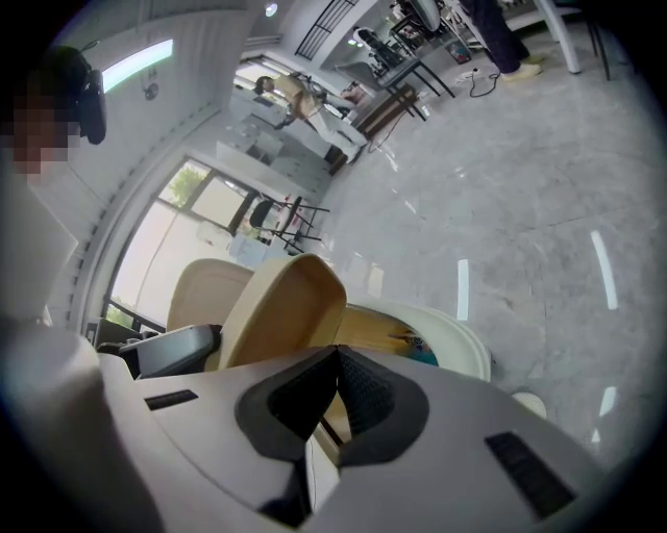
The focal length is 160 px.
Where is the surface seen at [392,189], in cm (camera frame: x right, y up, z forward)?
(36.6, 52.3, 95.4)

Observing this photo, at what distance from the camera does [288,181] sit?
2234 millimetres

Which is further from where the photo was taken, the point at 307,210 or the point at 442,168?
the point at 307,210

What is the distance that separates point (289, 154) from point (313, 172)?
49.4 cm

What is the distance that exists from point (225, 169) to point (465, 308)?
3422mm

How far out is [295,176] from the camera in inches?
88.09

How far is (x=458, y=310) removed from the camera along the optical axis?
0.410 meters

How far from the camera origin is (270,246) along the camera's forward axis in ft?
6.749

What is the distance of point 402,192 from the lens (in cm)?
85.6

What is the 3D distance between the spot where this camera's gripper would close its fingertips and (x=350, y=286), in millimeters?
849

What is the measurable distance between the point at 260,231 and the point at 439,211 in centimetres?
274.7

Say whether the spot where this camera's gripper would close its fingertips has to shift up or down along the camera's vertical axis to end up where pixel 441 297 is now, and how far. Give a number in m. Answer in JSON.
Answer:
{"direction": "down", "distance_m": 0.042}

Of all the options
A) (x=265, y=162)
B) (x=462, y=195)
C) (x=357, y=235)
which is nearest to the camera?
(x=462, y=195)

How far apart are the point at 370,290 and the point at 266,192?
106.66 inches

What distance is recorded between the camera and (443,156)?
2.156 ft

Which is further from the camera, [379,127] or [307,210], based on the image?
[307,210]

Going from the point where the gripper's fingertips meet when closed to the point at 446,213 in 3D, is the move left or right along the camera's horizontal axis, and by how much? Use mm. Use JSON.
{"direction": "right", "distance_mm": 460}

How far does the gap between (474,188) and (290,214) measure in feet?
5.024

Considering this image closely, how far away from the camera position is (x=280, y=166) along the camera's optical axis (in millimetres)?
2127

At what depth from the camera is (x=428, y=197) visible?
0.672 meters

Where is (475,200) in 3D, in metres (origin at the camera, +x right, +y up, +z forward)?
(0.527, 0.261, 0.461)

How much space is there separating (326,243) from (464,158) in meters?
1.261

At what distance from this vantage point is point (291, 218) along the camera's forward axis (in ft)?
5.162

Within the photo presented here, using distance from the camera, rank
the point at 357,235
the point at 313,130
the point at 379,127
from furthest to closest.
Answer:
the point at 313,130
the point at 379,127
the point at 357,235

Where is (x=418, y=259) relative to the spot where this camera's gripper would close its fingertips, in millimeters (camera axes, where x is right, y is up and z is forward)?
(343, 91, 507)

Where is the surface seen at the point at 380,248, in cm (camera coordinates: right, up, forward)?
(24.1, 11.4, 84.8)

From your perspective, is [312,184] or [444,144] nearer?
[444,144]
